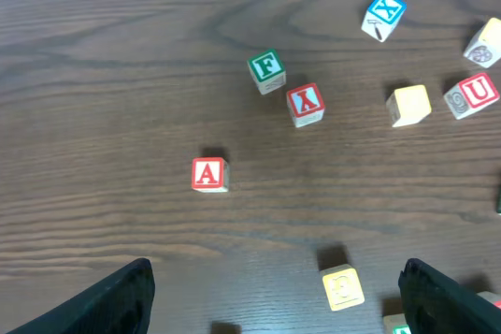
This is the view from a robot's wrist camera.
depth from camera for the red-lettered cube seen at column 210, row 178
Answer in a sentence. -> The red-lettered cube seen at column 210, row 178 sits about 0.289 m away.
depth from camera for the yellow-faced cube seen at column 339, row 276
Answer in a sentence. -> The yellow-faced cube seen at column 339, row 276 sits about 0.267 m away.
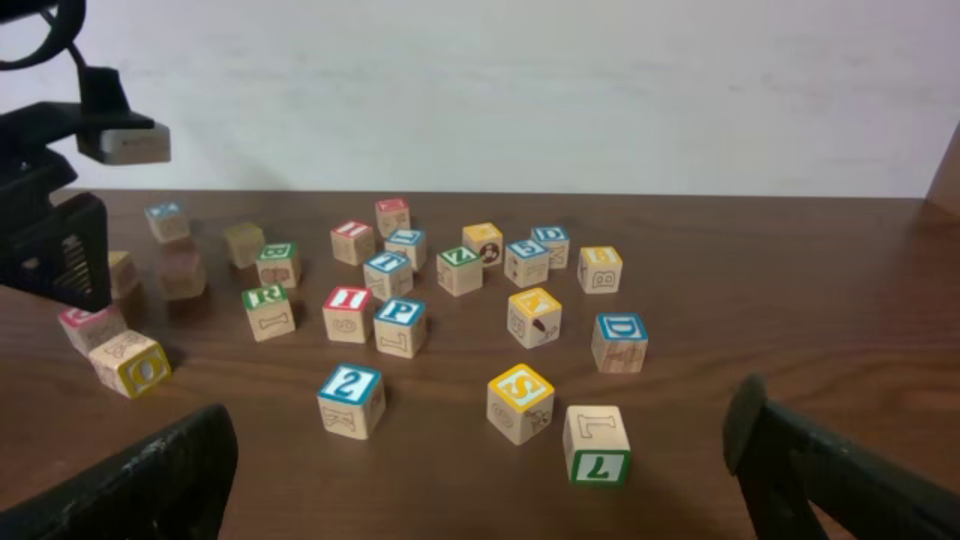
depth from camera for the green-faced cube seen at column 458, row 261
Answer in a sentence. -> The green-faced cube seen at column 458, row 261 sits about 0.413 m away.
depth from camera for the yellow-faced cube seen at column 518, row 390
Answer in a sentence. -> The yellow-faced cube seen at column 518, row 390 sits about 0.284 m away.
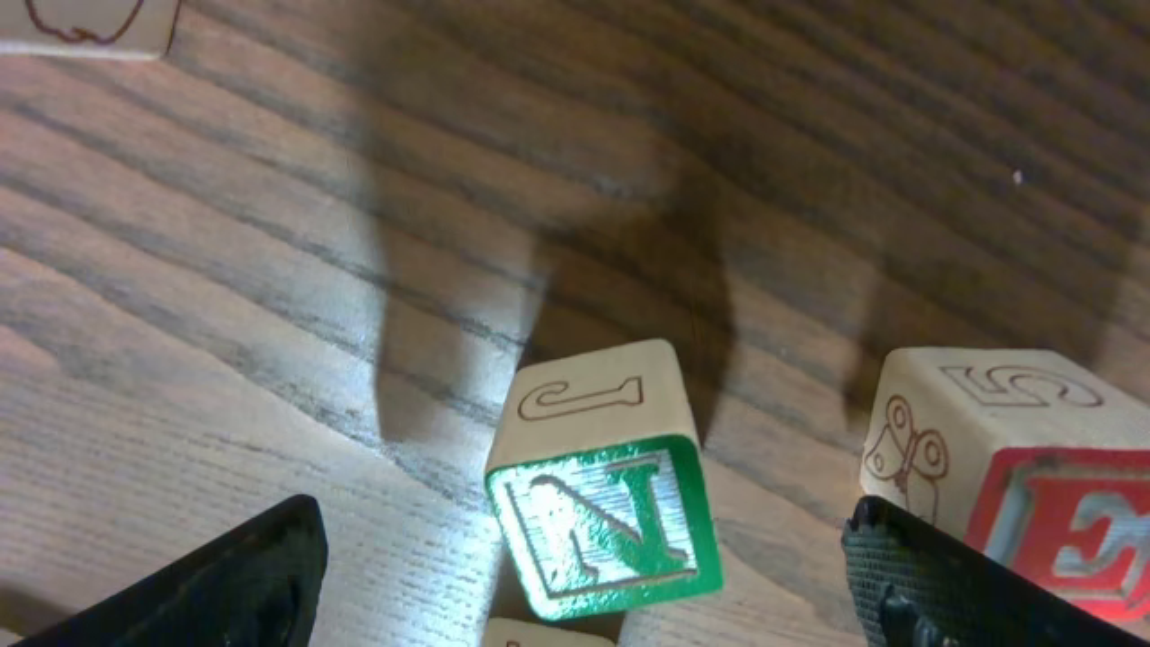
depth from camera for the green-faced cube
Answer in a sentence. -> The green-faced cube sits about 0.079 m away.
